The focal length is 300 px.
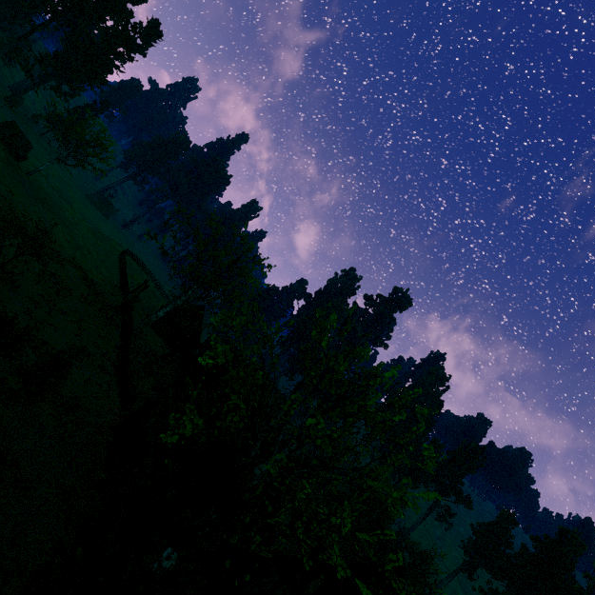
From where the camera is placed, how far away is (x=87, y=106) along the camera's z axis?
66.7 metres

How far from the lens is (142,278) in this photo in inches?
2446

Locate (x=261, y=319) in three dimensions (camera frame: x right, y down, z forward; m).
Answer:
(-1.71, 1.04, 14.40)

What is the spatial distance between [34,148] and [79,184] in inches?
883

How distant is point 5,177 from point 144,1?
4771 cm

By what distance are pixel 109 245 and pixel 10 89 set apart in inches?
1762

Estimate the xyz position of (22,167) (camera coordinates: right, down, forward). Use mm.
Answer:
(-31546, -14940, 34733)

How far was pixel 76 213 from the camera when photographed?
5099 cm

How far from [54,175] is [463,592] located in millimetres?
125642

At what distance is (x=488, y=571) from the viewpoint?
60.8m

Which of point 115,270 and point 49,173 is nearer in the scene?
point 115,270

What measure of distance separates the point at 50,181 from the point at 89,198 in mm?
25217

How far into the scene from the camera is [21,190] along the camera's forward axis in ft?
99.7

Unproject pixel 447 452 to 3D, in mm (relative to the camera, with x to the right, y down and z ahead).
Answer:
(37352, 38558, 75957)

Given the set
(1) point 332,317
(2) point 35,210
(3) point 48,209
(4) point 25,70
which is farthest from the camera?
(4) point 25,70

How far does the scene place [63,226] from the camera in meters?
36.3

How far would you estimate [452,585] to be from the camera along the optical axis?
7245cm

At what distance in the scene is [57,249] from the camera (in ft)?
97.9

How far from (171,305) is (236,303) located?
23175mm

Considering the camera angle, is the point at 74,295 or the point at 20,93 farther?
the point at 20,93

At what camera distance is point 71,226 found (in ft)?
131

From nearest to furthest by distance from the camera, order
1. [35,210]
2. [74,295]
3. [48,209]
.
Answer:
1. [74,295]
2. [35,210]
3. [48,209]

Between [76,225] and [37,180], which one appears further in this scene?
[76,225]
